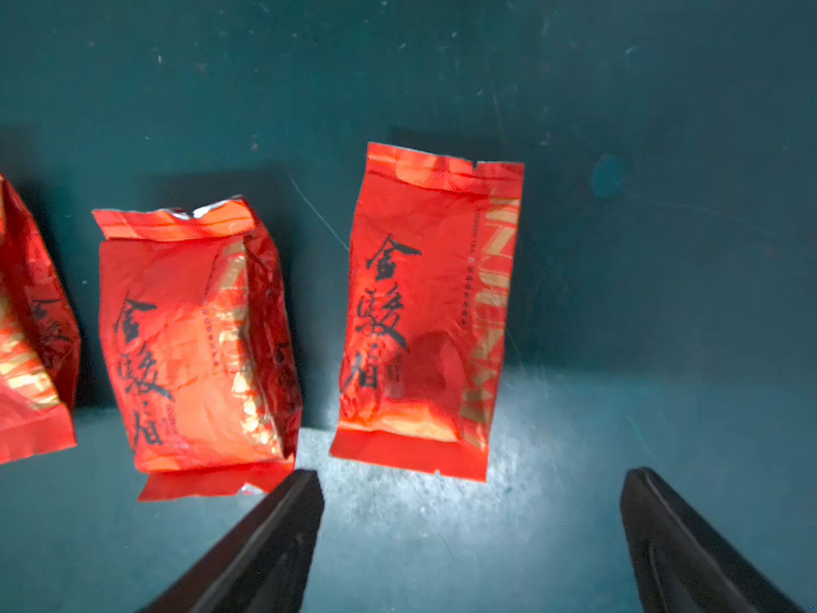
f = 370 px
Width of the red sachet near column 435, row 228 please.

5.1 cm

Determine the distance from the red tea bag near column 193, row 321 to the red sachet near column 435, row 228.

8.4 cm

What's the biggest dimension of the red tea bag near column 193, row 321?

9.5 cm

